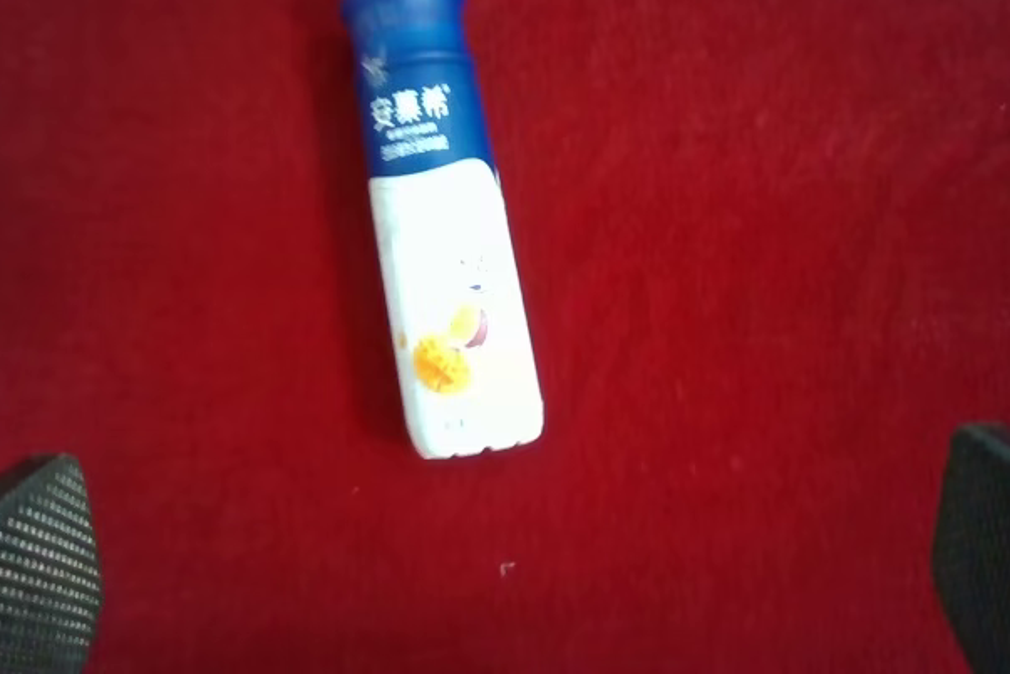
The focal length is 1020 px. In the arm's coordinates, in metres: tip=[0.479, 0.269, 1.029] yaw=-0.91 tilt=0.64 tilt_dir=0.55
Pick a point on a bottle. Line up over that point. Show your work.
Bottle: pixel (444, 274)
Going straight down, the gripper lands at: (441, 506)
Gap right in the picture ≈ 0.001 m
Gap up in the picture ≈ 0.079 m
Picture right, in the arm's axes = (cos(yaw), sin(yaw)) = (cos(-0.91), sin(-0.91)) = (0.614, -0.790)
Picture up, in the arm's axes = (-sin(yaw), cos(yaw)) = (0.790, 0.614)
Move = gap right · picture right + gap up · picture up = 0.001 · (0.614, -0.790) + 0.079 · (0.790, 0.614) = (0.063, 0.048) m
Target = tip + move = (0.479, 0.269) + (0.063, 0.048) = (0.542, 0.317) m
Length of the move = √(0.063² + 0.048²) = 0.079 m
Already lined up (within 0.02 m)? 0.079 ≥ 0.02, so no
